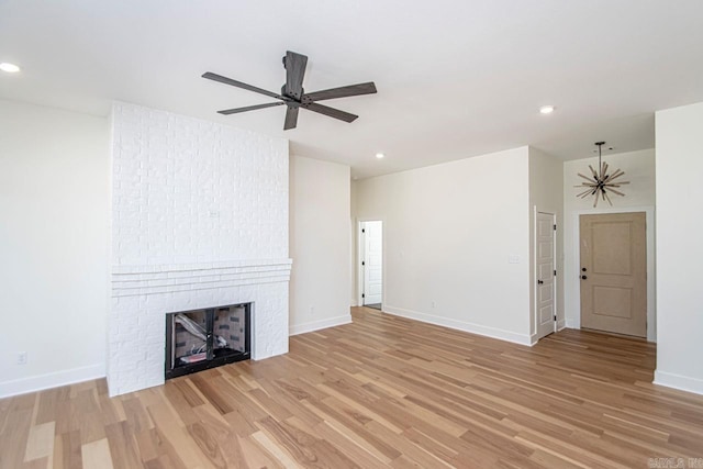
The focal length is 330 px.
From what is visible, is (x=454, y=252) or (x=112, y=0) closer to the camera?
(x=112, y=0)

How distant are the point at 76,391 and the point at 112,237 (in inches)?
64.9

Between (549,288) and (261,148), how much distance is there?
202 inches

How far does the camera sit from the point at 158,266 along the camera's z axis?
3.51 metres

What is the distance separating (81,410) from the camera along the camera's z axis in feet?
9.92

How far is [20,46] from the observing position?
2408 mm

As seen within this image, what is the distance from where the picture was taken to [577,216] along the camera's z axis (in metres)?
5.87

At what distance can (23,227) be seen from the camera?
134 inches

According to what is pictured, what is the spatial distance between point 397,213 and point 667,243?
4.13 metres

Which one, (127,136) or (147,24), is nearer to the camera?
(147,24)

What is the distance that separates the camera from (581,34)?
221 cm

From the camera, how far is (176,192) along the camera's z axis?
3734mm

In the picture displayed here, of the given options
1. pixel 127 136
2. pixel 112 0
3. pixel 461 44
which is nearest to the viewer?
pixel 112 0

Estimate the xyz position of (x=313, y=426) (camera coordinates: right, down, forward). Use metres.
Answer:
(-0.32, 1.60, 2.74)

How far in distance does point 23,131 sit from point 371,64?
3.67 m

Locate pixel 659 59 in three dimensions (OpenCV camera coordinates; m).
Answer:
(2.38, -1.35, 2.53)

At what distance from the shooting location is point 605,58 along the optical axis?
2.51 meters

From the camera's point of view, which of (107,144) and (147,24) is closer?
(147,24)

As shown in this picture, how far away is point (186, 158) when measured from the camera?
381 centimetres

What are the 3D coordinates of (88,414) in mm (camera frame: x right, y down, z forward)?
(-2361, 1617, 2945)

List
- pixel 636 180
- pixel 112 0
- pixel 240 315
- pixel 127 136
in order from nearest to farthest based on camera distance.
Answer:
pixel 112 0 → pixel 127 136 → pixel 240 315 → pixel 636 180

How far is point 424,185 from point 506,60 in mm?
3786

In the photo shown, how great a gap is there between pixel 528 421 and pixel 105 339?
14.7ft
